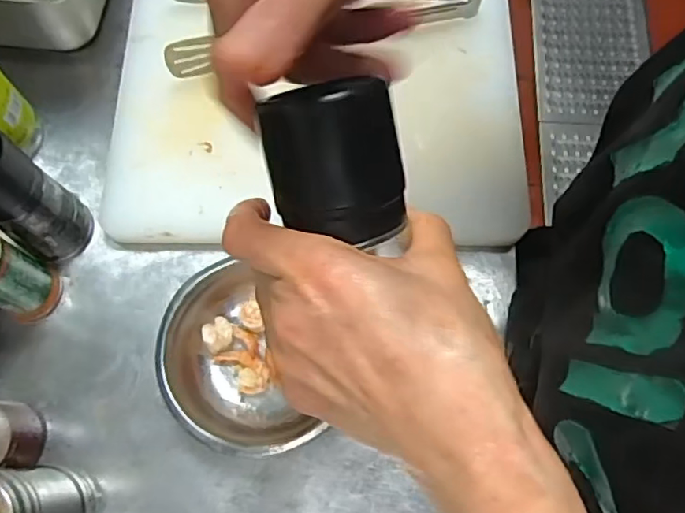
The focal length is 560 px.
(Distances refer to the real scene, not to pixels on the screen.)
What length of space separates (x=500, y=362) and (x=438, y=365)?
2.1 centimetres

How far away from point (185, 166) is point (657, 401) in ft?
1.29

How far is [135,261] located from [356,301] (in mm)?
323

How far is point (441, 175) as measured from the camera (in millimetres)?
474

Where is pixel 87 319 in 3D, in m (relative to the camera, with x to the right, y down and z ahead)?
(-0.205, 0.051, 0.448)

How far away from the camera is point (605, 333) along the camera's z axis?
241mm

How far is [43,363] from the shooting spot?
43.5 cm

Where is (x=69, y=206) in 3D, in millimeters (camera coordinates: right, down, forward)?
(-215, -39, 441)

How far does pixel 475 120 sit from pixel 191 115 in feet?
0.79

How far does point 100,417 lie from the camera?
41.8cm

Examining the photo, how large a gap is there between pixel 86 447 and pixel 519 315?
33.6 centimetres

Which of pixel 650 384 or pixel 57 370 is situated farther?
pixel 57 370

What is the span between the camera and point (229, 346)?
43.2 cm

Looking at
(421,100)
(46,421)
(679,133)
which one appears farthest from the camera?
(421,100)

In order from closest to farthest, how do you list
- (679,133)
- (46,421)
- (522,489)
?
(522,489) < (679,133) < (46,421)

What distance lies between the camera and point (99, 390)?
0.42 meters

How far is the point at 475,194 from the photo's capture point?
1.558 feet

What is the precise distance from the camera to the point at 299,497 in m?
0.40

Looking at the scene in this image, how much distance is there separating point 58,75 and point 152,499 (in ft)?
1.27

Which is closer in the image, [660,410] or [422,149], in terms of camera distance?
[660,410]

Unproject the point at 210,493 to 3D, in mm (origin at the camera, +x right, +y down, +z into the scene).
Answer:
(-96, 172, 400)

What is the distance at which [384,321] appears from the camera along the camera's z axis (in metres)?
0.19

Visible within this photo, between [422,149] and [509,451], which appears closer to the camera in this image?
[509,451]
